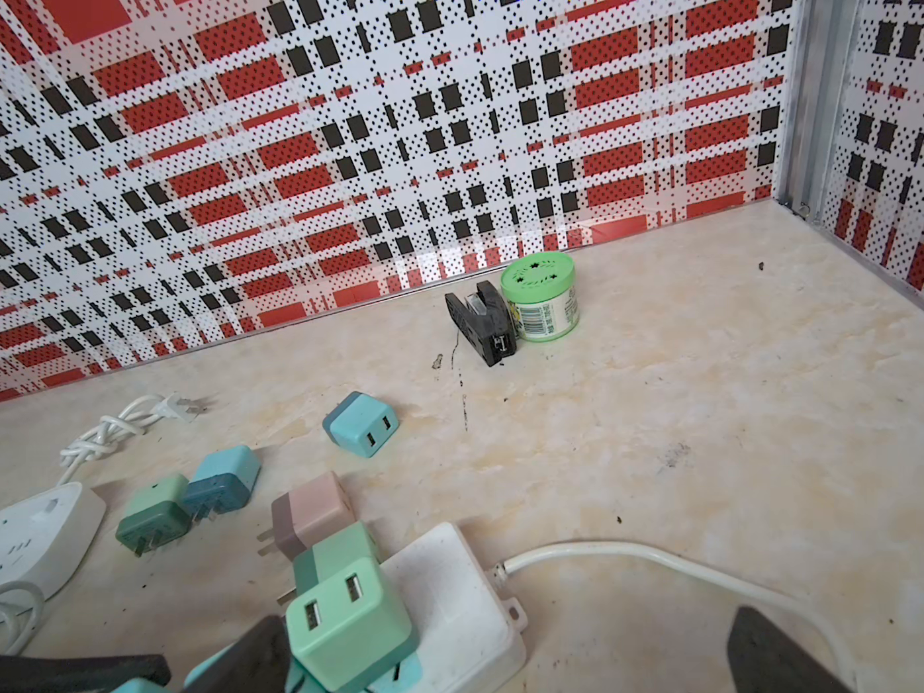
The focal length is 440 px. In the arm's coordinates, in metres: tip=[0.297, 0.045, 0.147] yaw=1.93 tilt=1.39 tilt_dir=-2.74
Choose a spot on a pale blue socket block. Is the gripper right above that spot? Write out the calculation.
Pale blue socket block: pixel (360, 423)
Spot straight below the gripper: below the picture
Error right in the picture ≈ -0.139 m
Error up in the picture ≈ 0.217 m
Picture right, in the arm's axes = (cos(yaw), sin(yaw)) = (cos(1.93), sin(1.93)) = (-0.352, 0.936)
Picture up, in the arm's axes = (-sin(yaw), cos(yaw)) = (-0.936, -0.352)
Move = error right × picture right + error up × picture up = -0.139 × (-0.352, 0.936) + 0.217 × (-0.936, -0.352) = (-0.154, -0.206) m
Target = tip + move = (0.297, 0.045) + (-0.154, -0.206) = (0.143, -0.161) m
Distance to move = √((-0.154)² + (-0.206)²) = 0.257 m
Lined up (within 0.02 m)? 0.257 ≥ 0.02, so no
